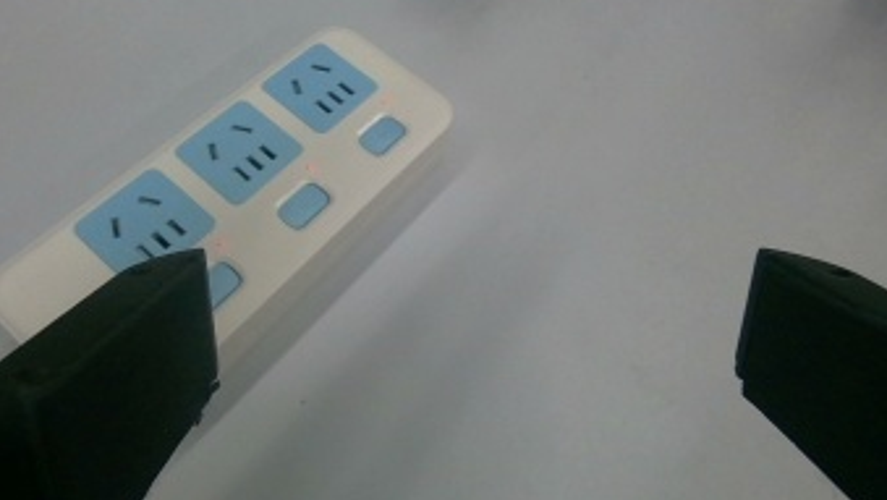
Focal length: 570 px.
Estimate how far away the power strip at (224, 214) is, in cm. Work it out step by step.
True size ≈ 7.5 cm
Edge pixels: (168, 141), (292, 303)
Apparent size = √((292 − 168)² + (303 − 141)²) = 204 px
Distance = focal length × true size / apparent size = 570 × 7.5 / 204 = 21.0 cm
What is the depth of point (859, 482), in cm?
7.4
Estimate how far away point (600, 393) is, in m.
0.22
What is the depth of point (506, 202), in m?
0.25
